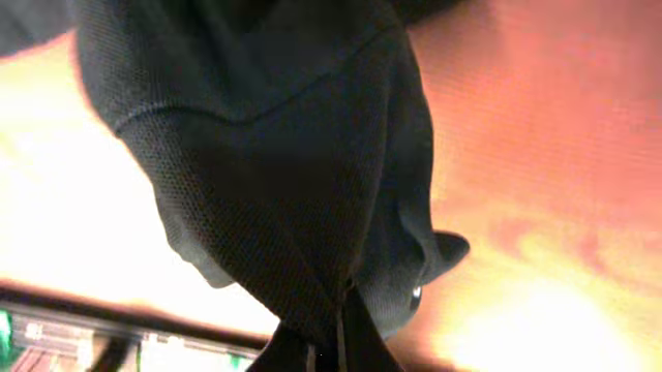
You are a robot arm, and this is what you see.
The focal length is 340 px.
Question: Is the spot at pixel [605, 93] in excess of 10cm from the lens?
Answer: yes

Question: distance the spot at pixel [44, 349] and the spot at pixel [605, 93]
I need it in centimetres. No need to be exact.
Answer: approximately 56cm

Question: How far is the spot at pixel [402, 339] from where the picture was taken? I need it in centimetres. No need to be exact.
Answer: approximately 35cm

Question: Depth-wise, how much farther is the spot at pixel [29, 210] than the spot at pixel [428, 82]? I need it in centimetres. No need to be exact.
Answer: approximately 6cm

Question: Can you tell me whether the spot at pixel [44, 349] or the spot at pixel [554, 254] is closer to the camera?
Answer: the spot at pixel [554, 254]

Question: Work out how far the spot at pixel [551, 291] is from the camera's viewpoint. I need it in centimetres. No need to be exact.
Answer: approximately 32cm

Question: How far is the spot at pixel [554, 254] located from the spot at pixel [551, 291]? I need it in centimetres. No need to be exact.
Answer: approximately 4cm

